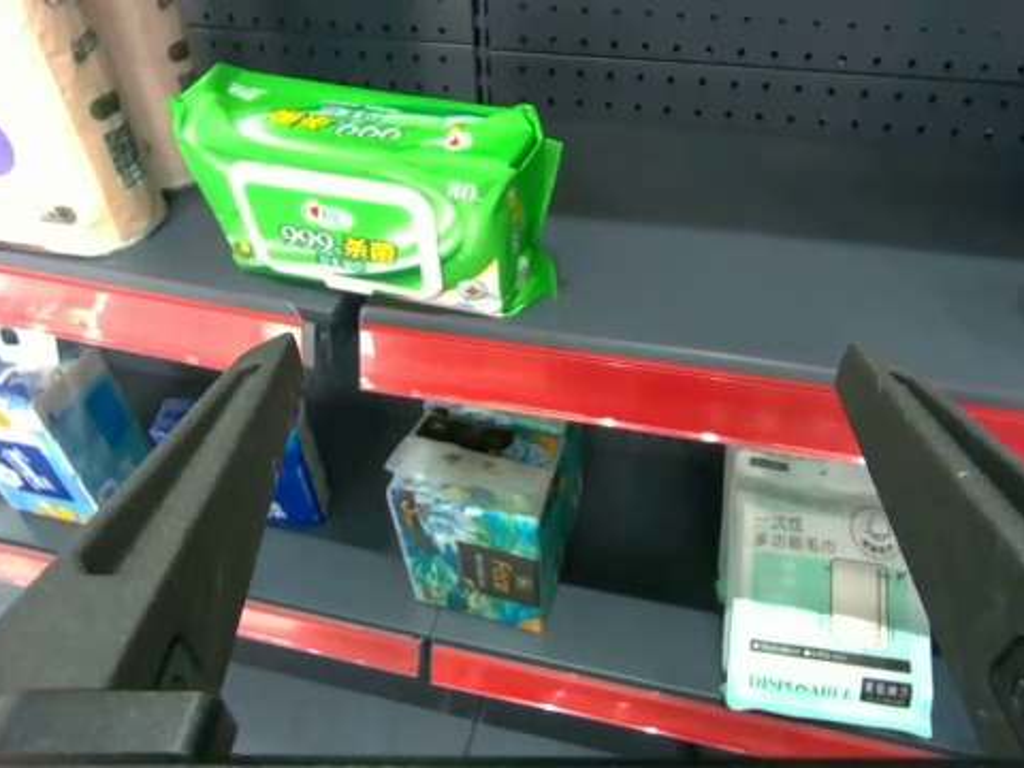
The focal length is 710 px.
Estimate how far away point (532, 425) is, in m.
0.631
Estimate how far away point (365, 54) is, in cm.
61.4
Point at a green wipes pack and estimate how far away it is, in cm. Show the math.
Position in the image: (374, 182)
Opposite edges: (188, 167), (544, 215)
Apparent size = sqrt((544 - 188)^2 + (215 - 167)^2) = 359 px
Physical size ≈ 19.1 cm
Depth = focal length * physical size / apparent size = 710 * 19.1 / 359 = 37.8 cm
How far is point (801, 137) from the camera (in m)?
0.572
